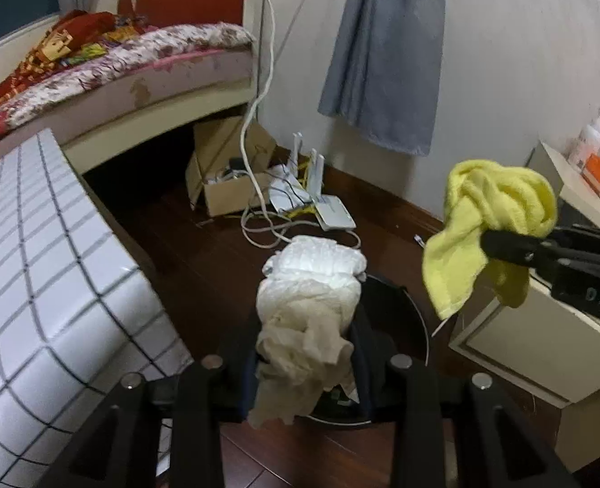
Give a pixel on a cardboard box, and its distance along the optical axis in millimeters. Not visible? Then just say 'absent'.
(224,165), 957 millimeters

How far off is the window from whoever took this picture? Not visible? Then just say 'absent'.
absent

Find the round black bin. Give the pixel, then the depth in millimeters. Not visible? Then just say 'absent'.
(409,316), 372 millimeters

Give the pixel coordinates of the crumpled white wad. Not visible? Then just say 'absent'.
(309,292)

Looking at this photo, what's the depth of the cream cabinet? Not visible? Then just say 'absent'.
The camera's distance to the cream cabinet comes out to 392 millimeters.

